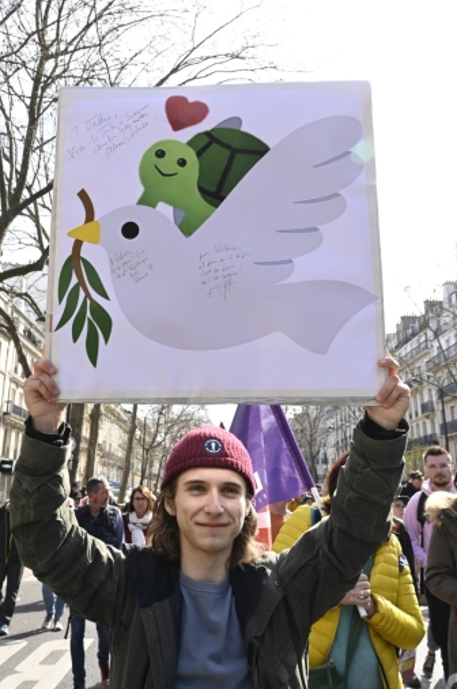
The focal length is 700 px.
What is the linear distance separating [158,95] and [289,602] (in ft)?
5.23

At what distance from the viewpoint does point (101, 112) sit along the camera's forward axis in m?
2.24

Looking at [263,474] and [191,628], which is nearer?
[191,628]

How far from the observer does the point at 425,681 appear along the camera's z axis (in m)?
6.73

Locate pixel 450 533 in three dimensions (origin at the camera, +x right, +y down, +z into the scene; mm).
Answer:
(1272, 1077, 4051)

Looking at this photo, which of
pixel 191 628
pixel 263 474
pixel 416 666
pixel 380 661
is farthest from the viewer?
pixel 416 666

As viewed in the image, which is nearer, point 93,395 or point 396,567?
point 93,395

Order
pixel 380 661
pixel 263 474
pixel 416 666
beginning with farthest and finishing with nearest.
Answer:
pixel 416 666
pixel 263 474
pixel 380 661

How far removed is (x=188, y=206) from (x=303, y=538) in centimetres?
106

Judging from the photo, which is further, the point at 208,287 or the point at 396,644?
the point at 396,644

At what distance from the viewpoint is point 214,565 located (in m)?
2.00

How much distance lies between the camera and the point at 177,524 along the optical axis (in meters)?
2.13

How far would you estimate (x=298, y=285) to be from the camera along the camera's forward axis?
2.10 m

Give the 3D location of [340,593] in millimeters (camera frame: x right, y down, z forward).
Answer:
(320, 708, 2017)

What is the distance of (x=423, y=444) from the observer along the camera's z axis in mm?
68584

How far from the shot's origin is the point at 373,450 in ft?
6.45

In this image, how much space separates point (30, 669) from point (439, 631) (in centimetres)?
398

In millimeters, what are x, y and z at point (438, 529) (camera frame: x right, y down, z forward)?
(1230, 1078, 4144)

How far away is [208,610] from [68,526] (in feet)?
1.48

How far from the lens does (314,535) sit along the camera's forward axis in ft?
6.81

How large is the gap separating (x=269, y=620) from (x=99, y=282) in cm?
109

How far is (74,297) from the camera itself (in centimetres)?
212

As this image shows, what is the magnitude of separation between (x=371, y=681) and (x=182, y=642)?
1.47 m
